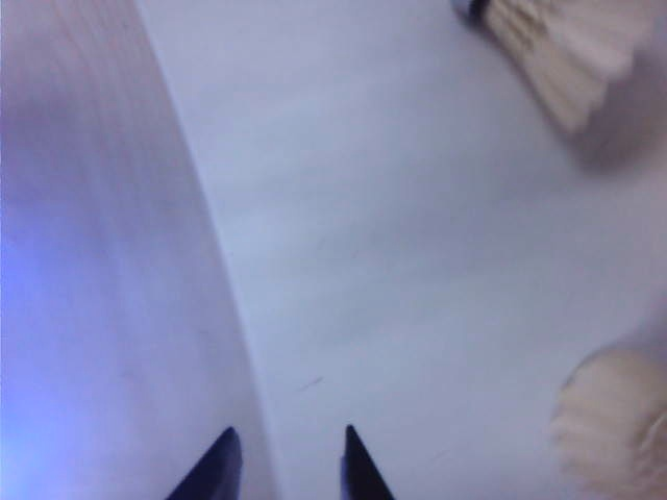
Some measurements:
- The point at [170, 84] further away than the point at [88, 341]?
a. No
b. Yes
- a. No
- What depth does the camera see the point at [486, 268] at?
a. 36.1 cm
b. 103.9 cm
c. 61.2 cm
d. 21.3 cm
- d. 21.3 cm
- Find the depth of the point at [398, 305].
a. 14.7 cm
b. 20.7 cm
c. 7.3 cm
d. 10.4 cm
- b. 20.7 cm
